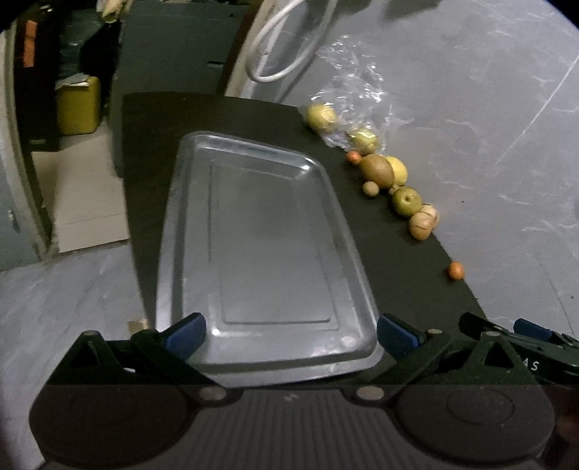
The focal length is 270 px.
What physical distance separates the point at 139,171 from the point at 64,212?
1041 mm

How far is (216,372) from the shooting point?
0.556ft

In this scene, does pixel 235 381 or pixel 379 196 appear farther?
pixel 379 196

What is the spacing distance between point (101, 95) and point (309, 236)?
1579mm

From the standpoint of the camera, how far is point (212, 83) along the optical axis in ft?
3.106

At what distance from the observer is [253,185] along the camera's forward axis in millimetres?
315

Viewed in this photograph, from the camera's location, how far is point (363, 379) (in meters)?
0.224

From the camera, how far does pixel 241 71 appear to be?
648mm

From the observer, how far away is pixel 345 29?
1.612 feet

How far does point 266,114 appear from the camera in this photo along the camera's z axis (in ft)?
1.475

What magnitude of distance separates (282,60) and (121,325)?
3.289ft

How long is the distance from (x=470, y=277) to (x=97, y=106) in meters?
1.781

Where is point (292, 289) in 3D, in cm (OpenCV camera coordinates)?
(0.0, 3.7, 25.2)

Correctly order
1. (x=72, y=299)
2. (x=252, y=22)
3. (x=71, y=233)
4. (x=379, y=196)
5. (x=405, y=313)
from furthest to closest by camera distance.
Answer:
(x=71, y=233) → (x=72, y=299) → (x=252, y=22) → (x=379, y=196) → (x=405, y=313)

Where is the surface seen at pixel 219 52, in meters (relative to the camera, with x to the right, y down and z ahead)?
(-0.296, -0.804, 0.840)

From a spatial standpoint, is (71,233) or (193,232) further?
(71,233)

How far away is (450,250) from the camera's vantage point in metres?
0.437
